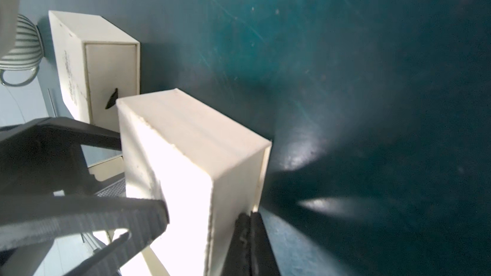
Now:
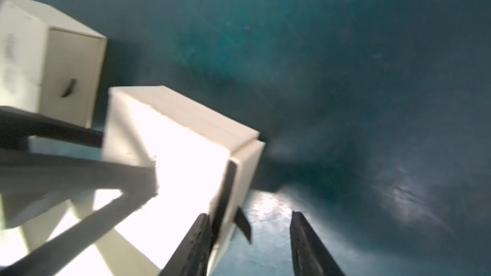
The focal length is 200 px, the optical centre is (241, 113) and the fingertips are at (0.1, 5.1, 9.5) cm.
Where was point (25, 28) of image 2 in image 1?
[70, 44]
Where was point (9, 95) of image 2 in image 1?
[75, 106]
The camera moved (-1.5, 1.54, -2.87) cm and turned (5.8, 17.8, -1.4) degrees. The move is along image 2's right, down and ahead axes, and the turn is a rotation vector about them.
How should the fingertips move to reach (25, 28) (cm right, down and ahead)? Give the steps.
Same point in image 1: (70, 44)
Lens distortion: small
With the camera's turn undone = (70, 44) rotated by (-5.8, -17.8, 1.4) degrees = (-68, 35)
Shift in x = -68 - 25 = -93 px
Pixels from centre = -68 - 241 = -309 px
Depth = (focal length × move right - pixels from centre × move ahead) / shift = (200 × (-1.5) - (-309) × (-2.87)) / (-93) = (-300 - 886.83) / (-93) = -1186.83 / (-93) = 12.8 cm
Right of the camera ≈ -13.9 cm
Down from the camera ≈ -5.1 cm
Offset = (right, down, depth) - fingertips = (-13.9, -5.1, 12.8) - (0.1, 5.1, 9.5) = (-14.0, -10.2, 3.3) cm
Between the fingers? no
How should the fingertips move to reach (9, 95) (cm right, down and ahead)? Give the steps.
Same point in image 1: (75, 106)
Lens distortion: small
With the camera's turn undone = (75, 106) rotated by (-5.8, -17.8, 1.4) degrees = (-73, 121)
Shift in x = -73 - 9 = -82 px
Pixels from centre = -73 - 241 = -314 px
Depth = (focal length × move right - pixels from centre × move ahead) / shift = (200 × (-1.5) - (-314) × (-2.87)) / (-82) = (-300 - 901.18) / (-82) = -1201.18 / (-82) = 14.6 cm
Right of the camera = (x - centre x) × depth / focal length = (9 - 241) × 14.6 / 200 = -16.9 cm
Down from the camera = (y - centre y) × depth / focal length = (95 - 113) × 14.6 / 200 = -1.3 cm
Offset = (right, down, depth) - fingertips = (-16.9, -1.3, 14.6) - (0.1, 5.1, 9.5) = (-17.0, -6.4, 5.1) cm
Between the fingers? no
